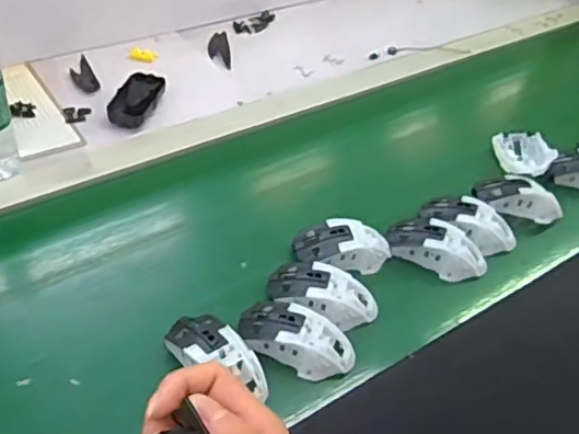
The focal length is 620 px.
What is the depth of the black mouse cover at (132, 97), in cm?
83.2
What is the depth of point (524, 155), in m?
0.828
